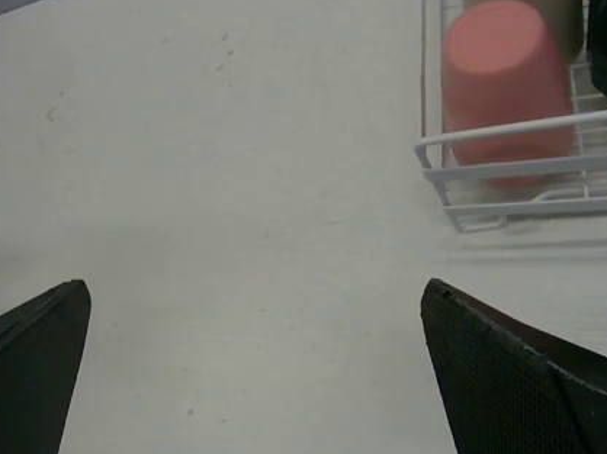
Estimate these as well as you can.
What is the distance between the camera and the salmon cup seen at 503,79? 30.0cm
Where does the salmon cup seen at 503,79 sit, left or right, with respect to the gripper? right
